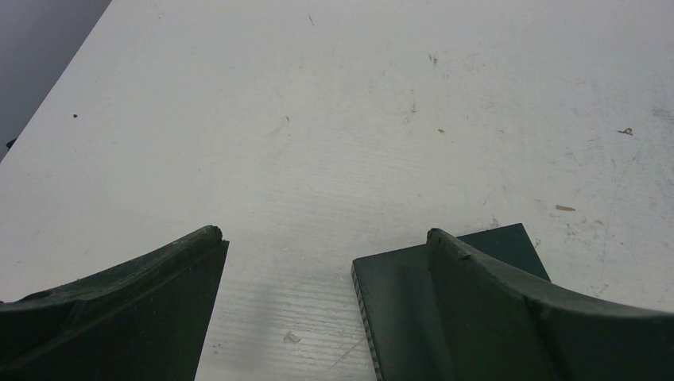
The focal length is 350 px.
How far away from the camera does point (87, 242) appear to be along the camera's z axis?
0.707ft

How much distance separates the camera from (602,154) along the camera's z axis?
0.809 feet

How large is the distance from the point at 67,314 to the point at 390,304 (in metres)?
0.14

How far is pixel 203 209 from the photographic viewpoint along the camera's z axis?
0.744ft

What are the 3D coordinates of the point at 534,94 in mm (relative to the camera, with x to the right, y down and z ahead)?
(160, -81, 273)

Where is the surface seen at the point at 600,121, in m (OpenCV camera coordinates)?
(0.204, -0.057, 0.261)

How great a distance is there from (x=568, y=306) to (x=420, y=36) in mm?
290

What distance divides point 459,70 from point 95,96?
0.973ft

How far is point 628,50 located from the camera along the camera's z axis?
0.972ft

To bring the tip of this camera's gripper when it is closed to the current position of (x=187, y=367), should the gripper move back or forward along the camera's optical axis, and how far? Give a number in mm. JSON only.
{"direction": "back", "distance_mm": 36}

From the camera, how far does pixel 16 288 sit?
0.20 metres

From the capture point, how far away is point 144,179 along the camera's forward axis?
23.7 cm

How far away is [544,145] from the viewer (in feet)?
0.82

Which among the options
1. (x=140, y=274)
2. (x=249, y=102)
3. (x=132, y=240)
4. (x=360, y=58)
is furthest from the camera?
(x=360, y=58)

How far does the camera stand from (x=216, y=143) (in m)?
0.25

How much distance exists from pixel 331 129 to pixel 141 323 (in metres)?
0.19

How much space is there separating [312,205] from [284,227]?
0.02 meters

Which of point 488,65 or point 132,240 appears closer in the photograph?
point 132,240

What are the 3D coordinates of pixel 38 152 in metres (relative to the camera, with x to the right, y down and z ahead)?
(-0.216, -0.031, 0.247)

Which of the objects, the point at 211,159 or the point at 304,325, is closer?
the point at 304,325

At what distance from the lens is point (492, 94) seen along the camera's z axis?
0.27 metres

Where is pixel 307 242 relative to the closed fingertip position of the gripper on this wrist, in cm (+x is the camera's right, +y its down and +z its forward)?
(-1.2, 1.3, 6.7)

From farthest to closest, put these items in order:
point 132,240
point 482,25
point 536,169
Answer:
1. point 482,25
2. point 536,169
3. point 132,240

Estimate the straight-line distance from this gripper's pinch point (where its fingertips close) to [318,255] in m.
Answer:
0.07

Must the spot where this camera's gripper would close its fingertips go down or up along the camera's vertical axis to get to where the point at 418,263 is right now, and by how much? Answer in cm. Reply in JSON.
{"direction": "down", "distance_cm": 2.0}

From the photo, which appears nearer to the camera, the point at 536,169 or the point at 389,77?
the point at 536,169

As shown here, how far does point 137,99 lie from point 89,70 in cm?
6.0
